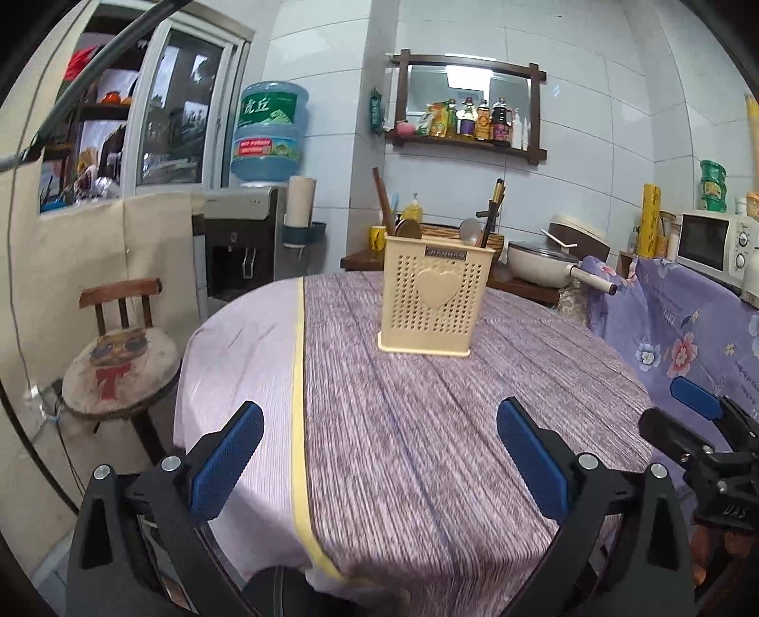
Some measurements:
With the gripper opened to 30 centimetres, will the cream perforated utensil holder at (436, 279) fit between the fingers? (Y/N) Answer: Y
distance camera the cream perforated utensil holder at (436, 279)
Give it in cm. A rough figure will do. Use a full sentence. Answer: Measured from the camera, the cream perforated utensil holder at (436, 279) is 35 centimetres away.
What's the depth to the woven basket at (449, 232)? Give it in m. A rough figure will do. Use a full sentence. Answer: Measured from the camera, the woven basket at (449, 232) is 0.92 metres away.
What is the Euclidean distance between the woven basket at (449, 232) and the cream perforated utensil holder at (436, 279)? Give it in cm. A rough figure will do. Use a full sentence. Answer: The vector from the woven basket at (449, 232) to the cream perforated utensil holder at (436, 279) has a length of 64 centimetres.
